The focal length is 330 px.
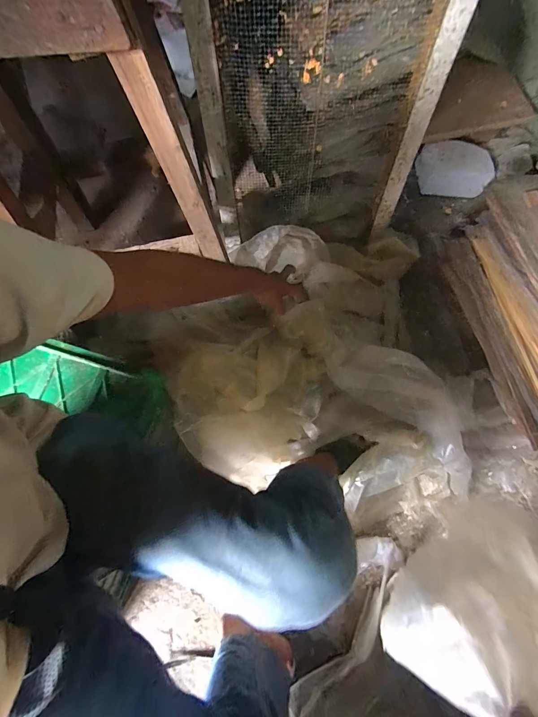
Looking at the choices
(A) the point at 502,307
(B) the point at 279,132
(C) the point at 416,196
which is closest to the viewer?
(B) the point at 279,132

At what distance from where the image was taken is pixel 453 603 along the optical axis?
0.45 meters

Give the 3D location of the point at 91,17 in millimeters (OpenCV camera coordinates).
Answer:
(-191, -366, 356)

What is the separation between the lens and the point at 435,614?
0.46m

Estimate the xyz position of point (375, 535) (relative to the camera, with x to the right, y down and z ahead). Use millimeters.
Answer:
(240, 400, 750)

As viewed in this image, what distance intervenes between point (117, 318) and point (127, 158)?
1.295 ft

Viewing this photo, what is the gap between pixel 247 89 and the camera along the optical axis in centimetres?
58.5

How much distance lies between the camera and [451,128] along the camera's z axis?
3.378 ft

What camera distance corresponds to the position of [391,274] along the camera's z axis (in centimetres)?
85.0

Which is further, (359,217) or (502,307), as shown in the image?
(359,217)

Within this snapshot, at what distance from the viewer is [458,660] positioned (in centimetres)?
41.5

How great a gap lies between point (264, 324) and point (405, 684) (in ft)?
2.75

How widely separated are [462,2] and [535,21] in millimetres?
929

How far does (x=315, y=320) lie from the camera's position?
0.81m

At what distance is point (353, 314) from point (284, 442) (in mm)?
351

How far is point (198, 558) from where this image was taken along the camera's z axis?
1.054 ft

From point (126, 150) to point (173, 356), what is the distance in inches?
19.92

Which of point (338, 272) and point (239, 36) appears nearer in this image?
point (239, 36)

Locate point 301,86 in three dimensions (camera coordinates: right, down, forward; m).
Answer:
(0.058, -0.479, 0.585)

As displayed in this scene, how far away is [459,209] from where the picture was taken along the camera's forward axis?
1.07 meters

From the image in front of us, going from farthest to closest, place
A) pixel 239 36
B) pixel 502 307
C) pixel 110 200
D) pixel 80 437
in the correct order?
pixel 110 200
pixel 502 307
pixel 239 36
pixel 80 437

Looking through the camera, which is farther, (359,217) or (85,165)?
(359,217)
